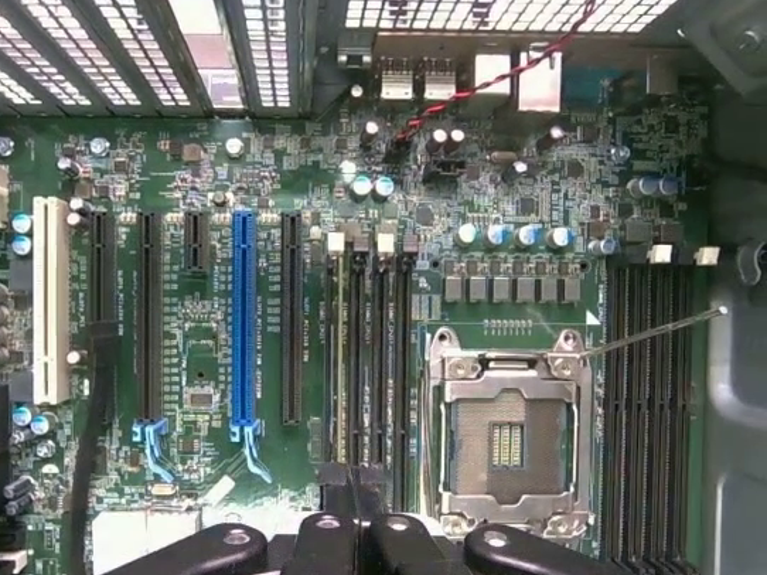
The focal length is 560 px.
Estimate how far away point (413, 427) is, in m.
0.247
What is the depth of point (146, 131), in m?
0.244
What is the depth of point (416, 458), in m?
0.247
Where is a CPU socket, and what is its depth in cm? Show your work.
Pixel: (514, 412)
Edges: (440, 436), (592, 436)
Apparent size = 592 - 440 = 152 px
Real size ≈ 6.9 cm
Distance = focal length * real size / apparent size = 560 * 6.9 / 152 = 25.4 cm
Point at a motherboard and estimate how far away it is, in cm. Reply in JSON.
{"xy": [347, 292], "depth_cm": 24.4}
